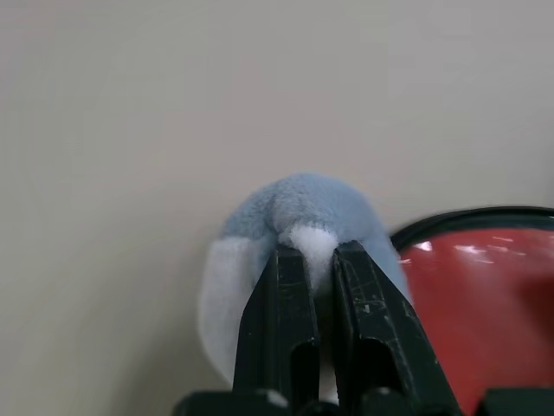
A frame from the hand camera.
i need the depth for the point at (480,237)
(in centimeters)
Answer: 17.7
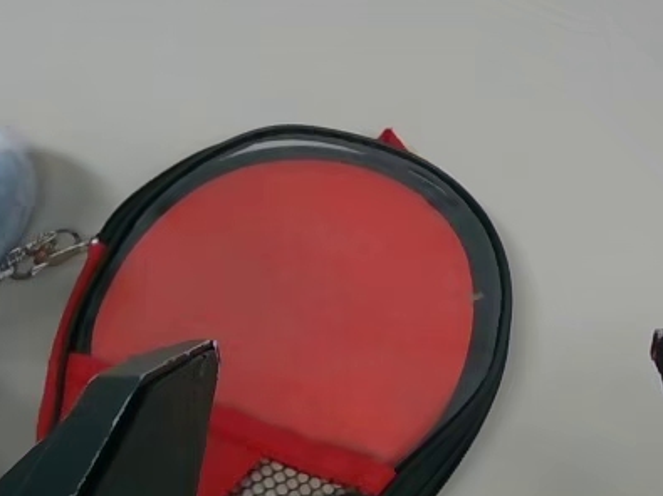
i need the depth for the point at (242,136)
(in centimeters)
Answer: 32.6
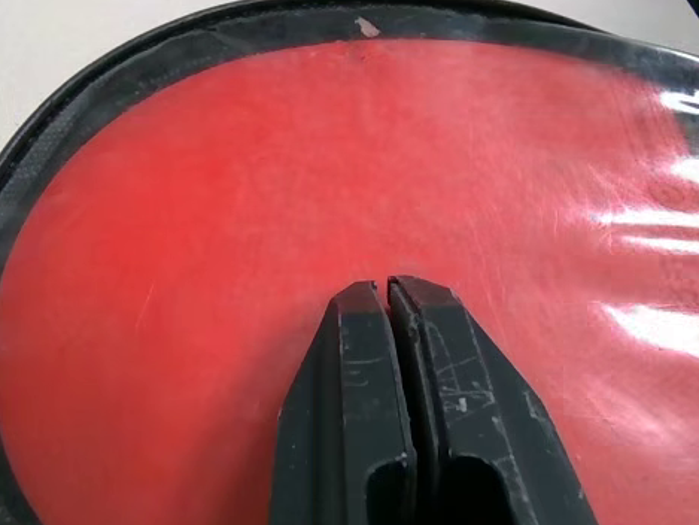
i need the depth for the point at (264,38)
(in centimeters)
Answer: 15.1
